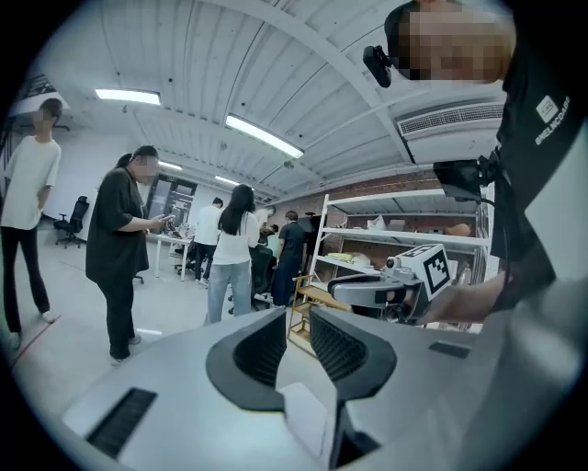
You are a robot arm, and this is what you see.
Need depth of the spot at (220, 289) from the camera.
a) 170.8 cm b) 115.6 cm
b) 115.6 cm
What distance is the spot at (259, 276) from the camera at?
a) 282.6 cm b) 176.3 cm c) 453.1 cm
b) 176.3 cm
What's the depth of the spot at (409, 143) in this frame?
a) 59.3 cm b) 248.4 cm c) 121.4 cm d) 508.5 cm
c) 121.4 cm
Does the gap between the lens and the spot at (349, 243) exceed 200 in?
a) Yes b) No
b) No
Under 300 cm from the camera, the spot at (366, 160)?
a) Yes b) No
a) Yes
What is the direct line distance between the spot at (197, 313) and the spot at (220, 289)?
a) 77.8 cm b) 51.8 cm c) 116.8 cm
a) 77.8 cm
